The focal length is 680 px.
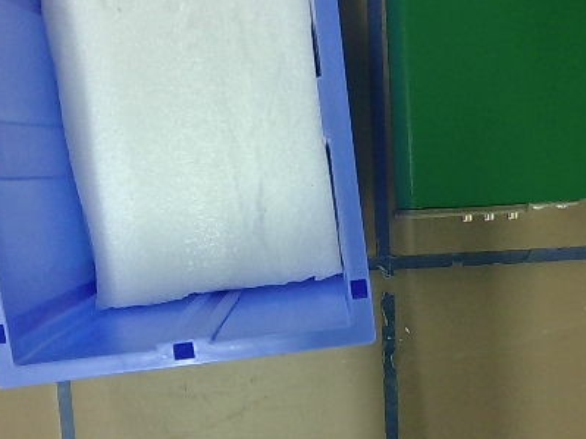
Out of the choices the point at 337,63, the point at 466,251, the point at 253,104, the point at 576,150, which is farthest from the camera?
the point at 466,251

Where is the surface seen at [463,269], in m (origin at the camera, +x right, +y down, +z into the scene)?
(0.124, 0.036, 0.486)

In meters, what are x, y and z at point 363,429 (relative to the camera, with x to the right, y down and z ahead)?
(0.052, 0.157, 0.499)

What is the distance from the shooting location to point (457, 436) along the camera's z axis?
19.55 inches

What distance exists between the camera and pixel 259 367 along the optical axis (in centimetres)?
49.9

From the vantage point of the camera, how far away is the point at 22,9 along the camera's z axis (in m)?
0.433

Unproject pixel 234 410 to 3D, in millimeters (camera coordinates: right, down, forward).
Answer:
(-43, 141, 503)

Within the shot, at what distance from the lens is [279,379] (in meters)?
0.499

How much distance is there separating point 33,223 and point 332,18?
0.685 feet

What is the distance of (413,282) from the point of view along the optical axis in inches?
19.24

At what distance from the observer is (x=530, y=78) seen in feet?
1.323

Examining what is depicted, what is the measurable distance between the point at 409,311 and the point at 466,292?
0.144ft

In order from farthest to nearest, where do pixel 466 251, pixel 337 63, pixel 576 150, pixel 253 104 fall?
1. pixel 466 251
2. pixel 253 104
3. pixel 576 150
4. pixel 337 63

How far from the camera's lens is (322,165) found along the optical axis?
0.451 m

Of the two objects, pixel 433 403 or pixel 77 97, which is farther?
pixel 433 403

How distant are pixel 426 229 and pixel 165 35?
0.220 metres

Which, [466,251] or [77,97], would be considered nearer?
[77,97]

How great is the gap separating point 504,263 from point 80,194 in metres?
0.298

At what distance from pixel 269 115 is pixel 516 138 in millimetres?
157

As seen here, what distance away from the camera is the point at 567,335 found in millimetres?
486

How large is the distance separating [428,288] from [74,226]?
0.248m

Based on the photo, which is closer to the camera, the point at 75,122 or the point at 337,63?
the point at 337,63

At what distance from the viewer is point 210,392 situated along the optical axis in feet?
1.649
